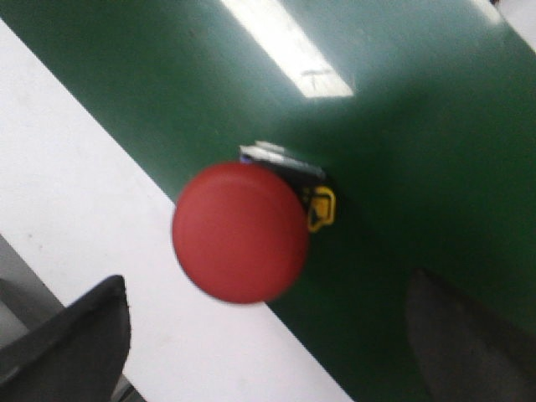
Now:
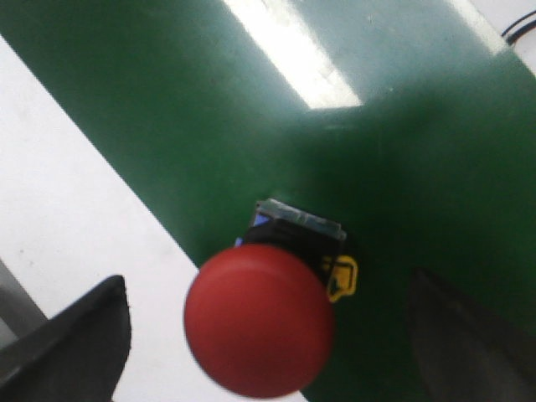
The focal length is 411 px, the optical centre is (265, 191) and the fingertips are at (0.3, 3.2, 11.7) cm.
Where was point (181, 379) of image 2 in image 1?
[190, 352]
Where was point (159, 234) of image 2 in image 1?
[163, 213]
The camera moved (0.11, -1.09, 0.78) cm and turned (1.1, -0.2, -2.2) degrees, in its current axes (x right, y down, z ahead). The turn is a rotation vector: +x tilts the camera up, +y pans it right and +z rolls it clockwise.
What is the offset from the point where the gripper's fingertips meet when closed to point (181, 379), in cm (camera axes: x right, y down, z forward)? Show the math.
Match in image 1: (190, 352)
Lens distortion: small
Corrected for the turn = (190, 352) rotated by (-1.1, 0.2, 2.2) degrees = (185, 358)
Parallax in y = 358 - 379 = -21 px
Pixels from centre = 358 - 191 = 167 px
Depth = (focal length × move down - pixels from centre × move ahead) / parallax = (411 × (-1.09) - 167 × 0.78) / (-21) = (-447.99 - 130.26) / (-21) = -578.25 / (-21) = 27.5 cm
Right of the camera = (x - centre x) × depth / focal length = (181 - 265) × 27.5 / 411 = -5.6 cm
Down from the camera = (y - centre y) × depth / focal length = (379 - 191) × 27.5 / 411 = 12.6 cm
From the fingertips = (right, down, depth) - fingertips = (-5.6, 12.6, 27.5) - (0.3, 3.2, 11.7) = (-5.9, 9.4, 15.8) cm
Between the fingers? no
